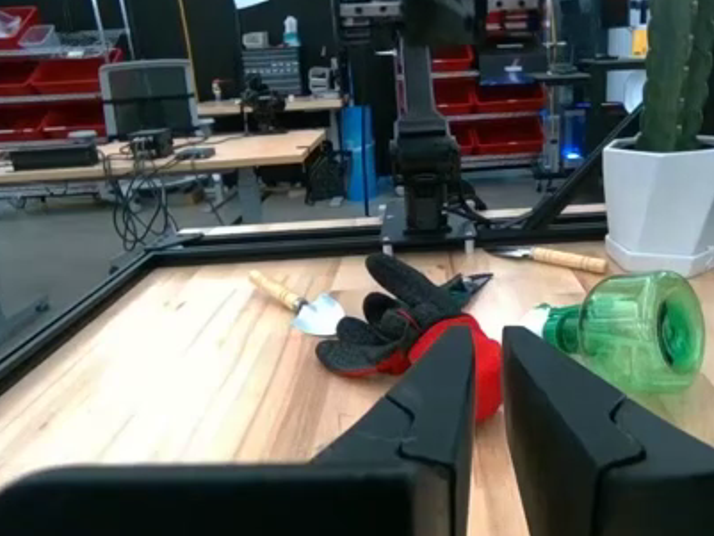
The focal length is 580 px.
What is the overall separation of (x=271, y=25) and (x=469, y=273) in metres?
4.692

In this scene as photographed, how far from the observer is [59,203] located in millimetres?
5250

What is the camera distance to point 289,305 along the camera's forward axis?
24.62 inches

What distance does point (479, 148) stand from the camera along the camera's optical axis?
15.256 feet

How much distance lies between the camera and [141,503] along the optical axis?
0.038 m

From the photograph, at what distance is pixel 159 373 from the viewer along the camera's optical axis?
533 millimetres

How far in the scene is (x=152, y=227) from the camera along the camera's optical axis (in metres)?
3.367

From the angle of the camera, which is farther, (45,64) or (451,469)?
(45,64)

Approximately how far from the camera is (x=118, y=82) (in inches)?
124.78

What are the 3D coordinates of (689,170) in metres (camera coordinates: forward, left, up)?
(0.549, -0.342, 0.101)

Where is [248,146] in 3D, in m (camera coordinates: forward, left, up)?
(2.323, 0.415, 0.474)

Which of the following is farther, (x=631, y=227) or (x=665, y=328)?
(x=631, y=227)

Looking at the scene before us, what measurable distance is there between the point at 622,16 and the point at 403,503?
13.579ft

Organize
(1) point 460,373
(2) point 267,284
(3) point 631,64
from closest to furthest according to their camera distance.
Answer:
(1) point 460,373
(2) point 267,284
(3) point 631,64

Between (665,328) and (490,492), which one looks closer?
(490,492)

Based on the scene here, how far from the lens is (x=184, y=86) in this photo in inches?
131.48

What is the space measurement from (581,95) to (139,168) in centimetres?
328.4

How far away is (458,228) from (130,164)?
1701mm

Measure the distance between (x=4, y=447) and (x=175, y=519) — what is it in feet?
1.618

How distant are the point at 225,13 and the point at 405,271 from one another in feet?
16.236

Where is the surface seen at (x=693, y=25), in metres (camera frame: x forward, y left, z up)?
(0.535, -0.339, 0.246)

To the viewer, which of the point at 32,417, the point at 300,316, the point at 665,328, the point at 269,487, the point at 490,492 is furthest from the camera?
the point at 300,316

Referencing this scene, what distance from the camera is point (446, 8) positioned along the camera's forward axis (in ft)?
1.422
